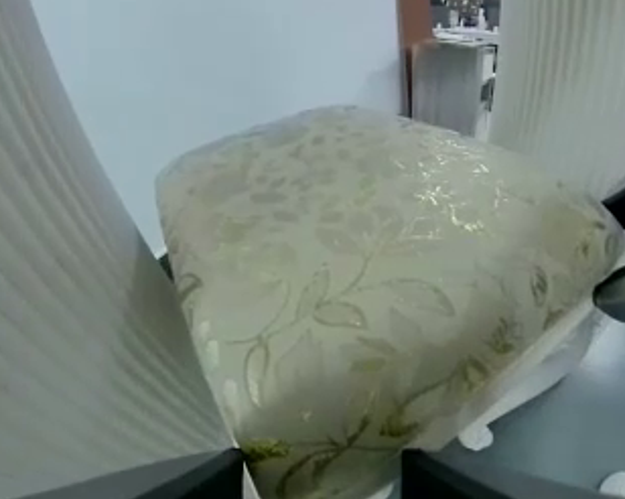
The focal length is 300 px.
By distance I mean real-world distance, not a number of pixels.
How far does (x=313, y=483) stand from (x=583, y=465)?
57.0 cm

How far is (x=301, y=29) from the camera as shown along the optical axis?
938 millimetres

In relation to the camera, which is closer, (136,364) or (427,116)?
(136,364)

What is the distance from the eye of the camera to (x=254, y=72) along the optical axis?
0.86m

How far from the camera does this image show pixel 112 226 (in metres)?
0.20

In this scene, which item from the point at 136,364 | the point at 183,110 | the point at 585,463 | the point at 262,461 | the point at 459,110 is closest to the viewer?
the point at 262,461

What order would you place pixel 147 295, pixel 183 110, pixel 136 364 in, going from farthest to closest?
pixel 183 110, pixel 147 295, pixel 136 364

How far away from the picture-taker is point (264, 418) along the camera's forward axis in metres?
0.09

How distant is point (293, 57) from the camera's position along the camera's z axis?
95.2 cm

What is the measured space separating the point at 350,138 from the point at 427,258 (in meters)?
0.10

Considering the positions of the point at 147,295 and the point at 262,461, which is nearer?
the point at 262,461

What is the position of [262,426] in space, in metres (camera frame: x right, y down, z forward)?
(-0.016, 0.056, 0.086)

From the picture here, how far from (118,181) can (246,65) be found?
1.567 ft

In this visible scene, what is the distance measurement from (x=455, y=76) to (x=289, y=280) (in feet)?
5.34

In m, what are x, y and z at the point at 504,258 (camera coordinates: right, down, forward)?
(0.079, 0.001, 0.116)

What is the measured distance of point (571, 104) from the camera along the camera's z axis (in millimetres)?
254

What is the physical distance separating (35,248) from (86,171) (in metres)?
0.08

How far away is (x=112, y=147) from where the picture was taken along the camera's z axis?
609mm

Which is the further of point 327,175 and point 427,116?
point 427,116

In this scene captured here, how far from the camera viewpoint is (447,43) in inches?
48.40

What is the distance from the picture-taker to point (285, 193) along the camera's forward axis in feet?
0.50

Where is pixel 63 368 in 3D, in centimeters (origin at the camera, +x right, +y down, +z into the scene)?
(-12.7, 5.5, 12.3)

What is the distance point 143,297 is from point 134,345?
0.05 metres
